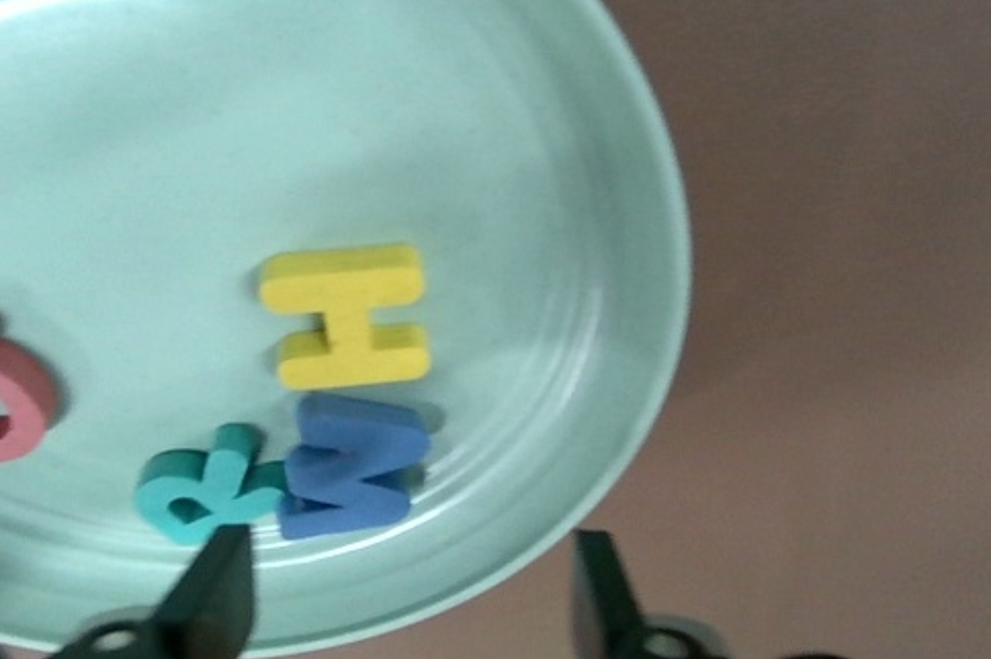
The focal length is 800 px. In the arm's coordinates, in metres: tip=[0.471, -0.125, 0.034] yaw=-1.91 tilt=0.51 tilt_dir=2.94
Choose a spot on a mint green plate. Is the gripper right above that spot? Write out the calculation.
Mint green plate: pixel (140, 44)
Spot straight below the gripper: (408, 483)
Offset right in the image ~ -0.039 m
Offset up in the image ~ 0.104 m
Image right, in the arm's axes = (cos(yaw), sin(yaw)) = (cos(-1.91), sin(-1.91)) = (-0.333, -0.943)
Image up, in the arm's axes = (-sin(yaw), cos(yaw)) = (0.943, -0.333)
Move = offset right * image right + offset up * image up = -0.039 * (-0.333, -0.943) + 0.104 * (0.943, -0.333) = (0.111, 0.002) m
Goal = tip + move = (0.471, -0.125) + (0.111, 0.002) = (0.582, -0.123) m
Distance to move = sqrt(0.111**2 + 0.002**2) = 0.111 m
Lined up (within 0.02 m)? 0.111 >= 0.02, so no
